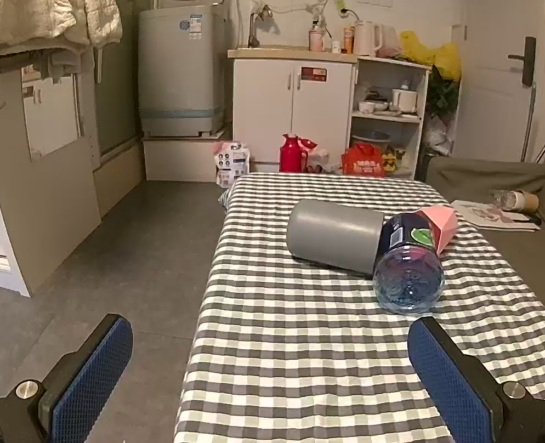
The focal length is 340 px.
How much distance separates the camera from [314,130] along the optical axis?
1.966 m

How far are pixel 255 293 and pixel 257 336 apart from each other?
5.9 centimetres

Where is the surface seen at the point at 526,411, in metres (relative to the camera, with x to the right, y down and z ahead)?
(0.061, 0.045, 0.053)

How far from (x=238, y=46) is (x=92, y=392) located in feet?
7.739

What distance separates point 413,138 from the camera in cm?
209.1

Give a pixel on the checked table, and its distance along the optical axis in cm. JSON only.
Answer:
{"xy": [314, 385], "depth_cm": 23.7}

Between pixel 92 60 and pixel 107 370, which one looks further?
pixel 92 60

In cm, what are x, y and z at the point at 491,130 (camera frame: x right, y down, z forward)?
(126.6, -52.7, 160.0)

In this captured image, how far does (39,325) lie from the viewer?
2.861 feet

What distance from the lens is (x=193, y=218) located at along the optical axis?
1609 mm

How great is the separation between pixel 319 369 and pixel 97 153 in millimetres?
1595

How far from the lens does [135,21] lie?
168.6 centimetres

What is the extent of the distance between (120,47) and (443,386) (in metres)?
2.016

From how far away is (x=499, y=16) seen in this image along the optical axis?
1.338m

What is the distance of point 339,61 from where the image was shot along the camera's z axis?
1.774 metres

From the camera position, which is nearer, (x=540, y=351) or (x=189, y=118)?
(x=540, y=351)

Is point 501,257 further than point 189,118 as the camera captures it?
No

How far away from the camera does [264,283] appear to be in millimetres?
351
